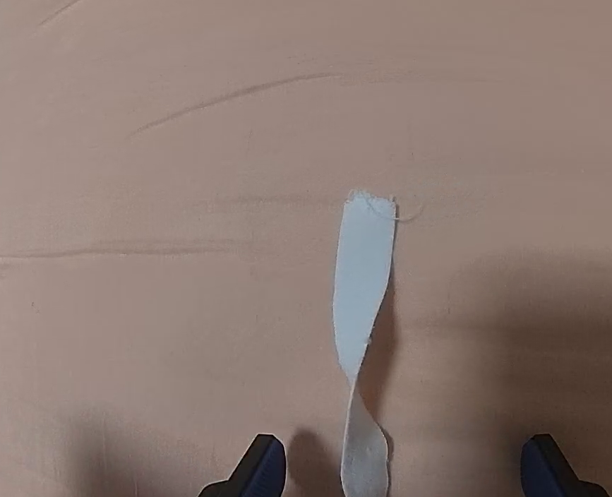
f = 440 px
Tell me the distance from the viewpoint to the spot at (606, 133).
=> 0.118 m.
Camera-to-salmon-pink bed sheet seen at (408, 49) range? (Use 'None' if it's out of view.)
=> 0.148 m.
